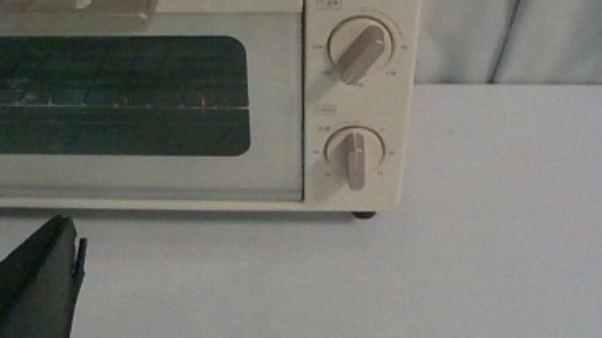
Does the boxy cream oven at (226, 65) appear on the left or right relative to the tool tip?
left
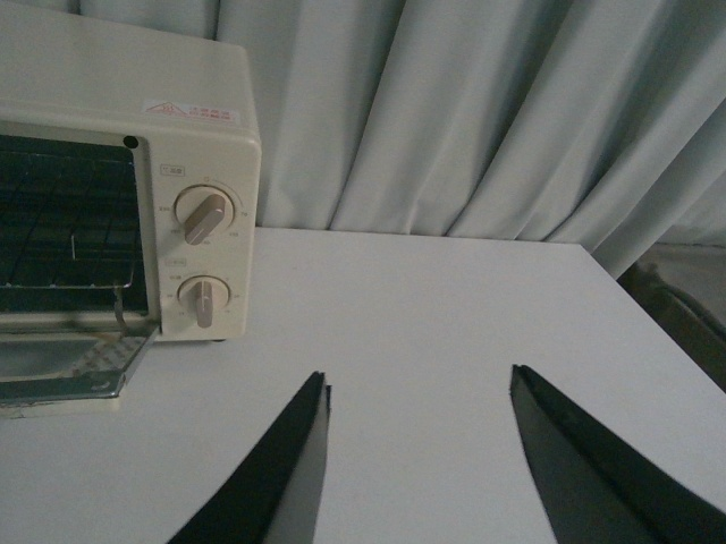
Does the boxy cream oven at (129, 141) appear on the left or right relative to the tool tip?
left
